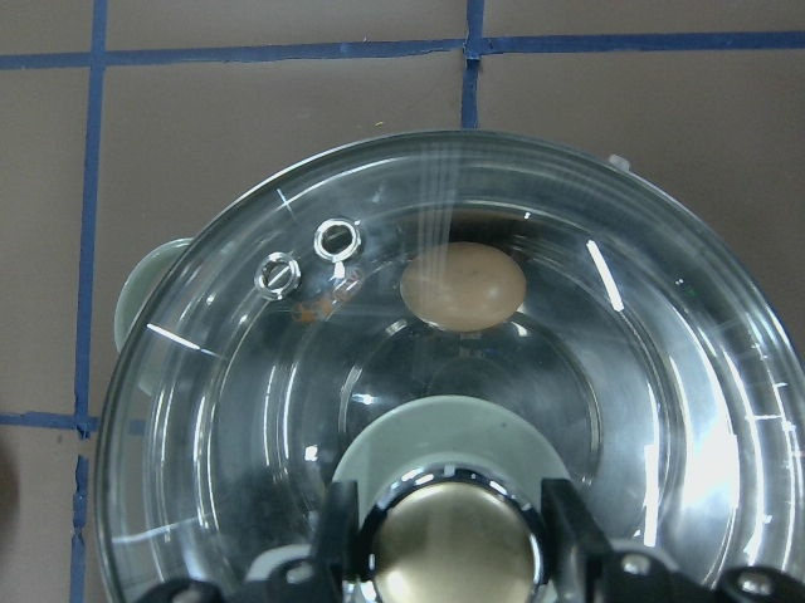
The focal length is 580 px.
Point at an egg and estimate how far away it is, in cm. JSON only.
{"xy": [462, 288], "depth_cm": 28.0}
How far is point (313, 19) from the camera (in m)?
0.358
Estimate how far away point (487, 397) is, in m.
0.306
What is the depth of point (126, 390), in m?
0.204
